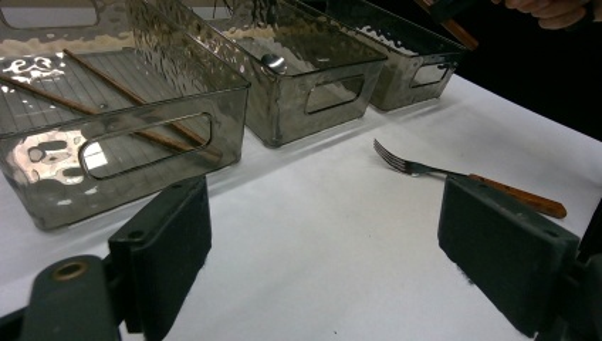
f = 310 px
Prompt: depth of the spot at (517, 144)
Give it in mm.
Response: 412 mm

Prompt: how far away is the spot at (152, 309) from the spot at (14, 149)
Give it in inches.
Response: 5.7 in

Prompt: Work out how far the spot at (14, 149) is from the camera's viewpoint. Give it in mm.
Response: 151 mm

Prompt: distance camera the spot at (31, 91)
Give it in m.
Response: 0.290 m

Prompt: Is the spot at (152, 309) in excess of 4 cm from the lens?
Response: yes

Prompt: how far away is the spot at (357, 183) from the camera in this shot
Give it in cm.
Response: 28.6 cm

